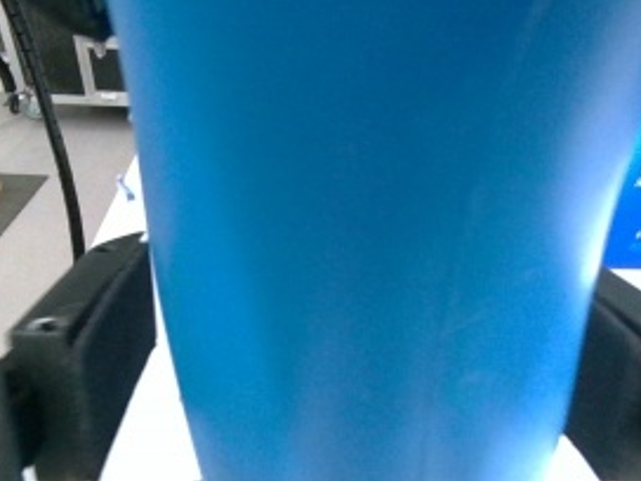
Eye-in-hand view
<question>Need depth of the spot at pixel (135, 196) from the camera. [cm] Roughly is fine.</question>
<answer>36</answer>
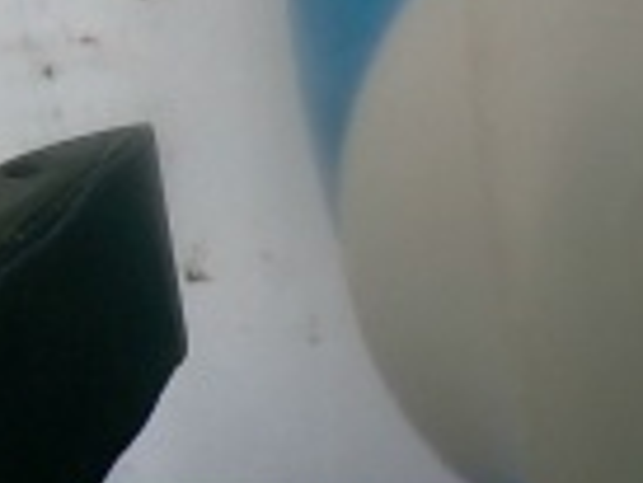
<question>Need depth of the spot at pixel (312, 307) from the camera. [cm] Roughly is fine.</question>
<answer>34</answer>
